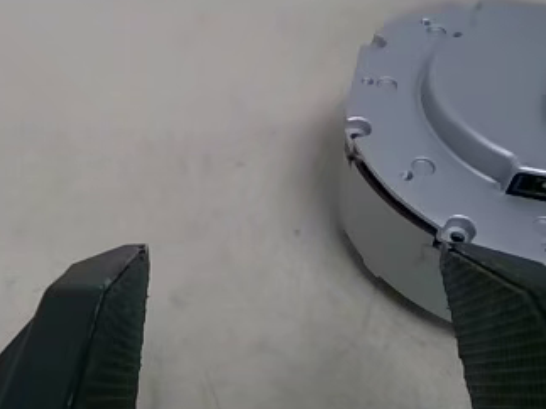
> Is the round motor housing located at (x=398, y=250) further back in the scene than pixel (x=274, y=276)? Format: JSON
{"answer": false}
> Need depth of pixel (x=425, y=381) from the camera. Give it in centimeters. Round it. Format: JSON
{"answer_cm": 15}
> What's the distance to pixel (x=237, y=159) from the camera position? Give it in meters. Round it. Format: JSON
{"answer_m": 0.20}
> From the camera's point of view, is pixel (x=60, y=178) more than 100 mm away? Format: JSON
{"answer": true}
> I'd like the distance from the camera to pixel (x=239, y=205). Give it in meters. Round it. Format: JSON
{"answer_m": 0.19}
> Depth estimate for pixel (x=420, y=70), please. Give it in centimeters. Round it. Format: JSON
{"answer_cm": 16}
